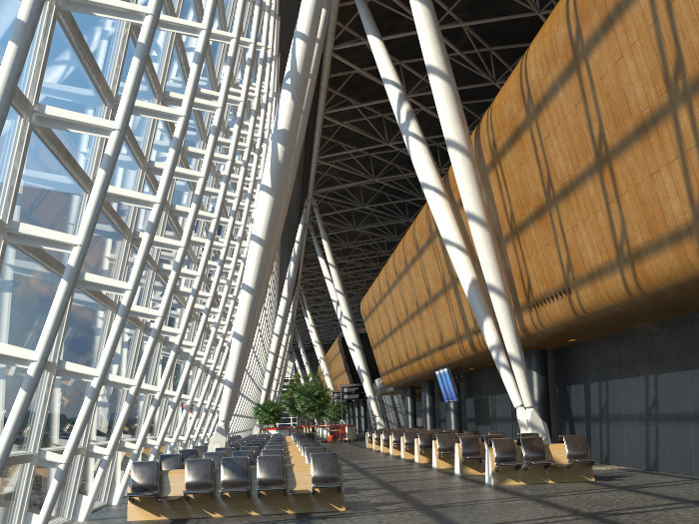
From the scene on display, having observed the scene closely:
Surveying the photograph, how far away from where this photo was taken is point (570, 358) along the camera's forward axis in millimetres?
23439

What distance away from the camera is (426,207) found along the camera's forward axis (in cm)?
2805

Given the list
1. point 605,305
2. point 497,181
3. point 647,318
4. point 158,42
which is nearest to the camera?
point 158,42

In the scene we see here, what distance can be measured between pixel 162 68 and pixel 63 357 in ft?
16.9

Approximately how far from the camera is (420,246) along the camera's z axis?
2995 centimetres

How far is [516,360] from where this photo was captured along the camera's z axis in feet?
68.9

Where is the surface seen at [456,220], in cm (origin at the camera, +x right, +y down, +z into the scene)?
(280, -105, 2378)

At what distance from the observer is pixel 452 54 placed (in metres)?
40.7

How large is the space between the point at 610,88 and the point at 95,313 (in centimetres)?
832

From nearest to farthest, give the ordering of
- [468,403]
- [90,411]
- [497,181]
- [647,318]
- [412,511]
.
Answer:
1. [90,411]
2. [412,511]
3. [647,318]
4. [497,181]
5. [468,403]

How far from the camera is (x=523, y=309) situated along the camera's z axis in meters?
20.9

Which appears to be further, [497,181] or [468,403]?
[468,403]

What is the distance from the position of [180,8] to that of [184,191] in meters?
4.70

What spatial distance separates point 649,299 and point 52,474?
387 inches

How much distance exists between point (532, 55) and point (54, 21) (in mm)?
10340

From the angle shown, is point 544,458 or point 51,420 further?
point 544,458

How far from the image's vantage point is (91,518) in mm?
13058

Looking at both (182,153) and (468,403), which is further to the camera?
(468,403)

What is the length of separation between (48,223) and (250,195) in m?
12.7

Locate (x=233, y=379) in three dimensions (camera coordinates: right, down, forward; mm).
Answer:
(-2728, 2752, 20417)

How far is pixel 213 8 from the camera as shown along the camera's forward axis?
11361mm

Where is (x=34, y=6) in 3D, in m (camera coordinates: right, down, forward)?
(-1.93, -1.55, 5.55)

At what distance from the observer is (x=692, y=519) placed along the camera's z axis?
33.8 feet
